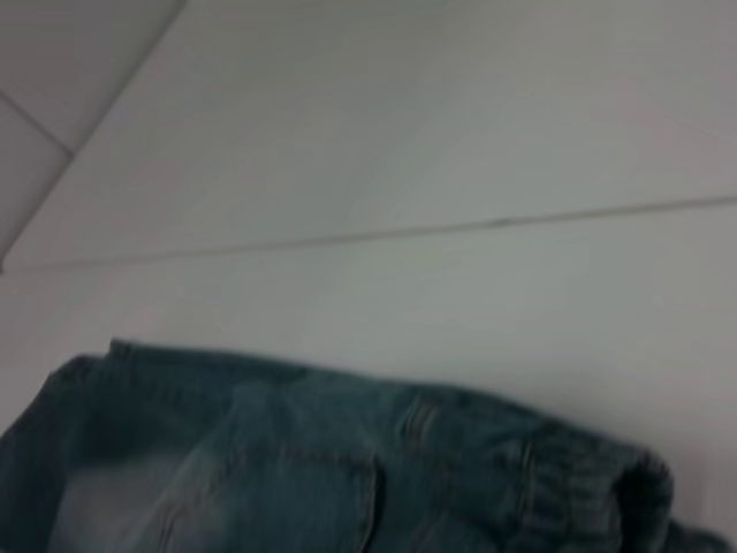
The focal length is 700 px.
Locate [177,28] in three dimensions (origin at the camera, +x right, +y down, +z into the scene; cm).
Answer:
(-30.7, -38.8, 109.2)

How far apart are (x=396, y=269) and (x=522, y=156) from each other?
0.11m

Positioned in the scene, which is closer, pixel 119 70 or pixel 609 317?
pixel 609 317

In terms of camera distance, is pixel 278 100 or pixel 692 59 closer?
pixel 692 59

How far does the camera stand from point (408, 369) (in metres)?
0.41

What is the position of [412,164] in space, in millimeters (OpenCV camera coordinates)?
(29, -88, 537)

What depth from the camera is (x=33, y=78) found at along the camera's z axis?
938mm

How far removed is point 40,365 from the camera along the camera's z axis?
669 mm

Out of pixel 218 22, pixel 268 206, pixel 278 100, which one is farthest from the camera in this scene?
pixel 218 22

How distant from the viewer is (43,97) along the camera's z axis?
0.95 m

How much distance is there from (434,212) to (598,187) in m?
0.11

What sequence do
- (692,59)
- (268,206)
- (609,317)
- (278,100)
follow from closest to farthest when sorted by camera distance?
(609,317) < (692,59) < (268,206) < (278,100)

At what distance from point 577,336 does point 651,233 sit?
7.1cm

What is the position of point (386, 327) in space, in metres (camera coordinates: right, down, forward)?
(0.007, 0.031, 0.442)

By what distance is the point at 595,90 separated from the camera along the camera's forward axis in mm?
473

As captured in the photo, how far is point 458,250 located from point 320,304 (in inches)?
4.30

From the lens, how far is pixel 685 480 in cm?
29.3

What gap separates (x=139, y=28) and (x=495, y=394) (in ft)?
3.04

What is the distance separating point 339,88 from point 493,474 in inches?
19.07

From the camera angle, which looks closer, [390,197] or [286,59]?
[390,197]

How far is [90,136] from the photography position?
1001mm

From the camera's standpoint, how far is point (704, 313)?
0.33 metres

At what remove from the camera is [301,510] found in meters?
0.36
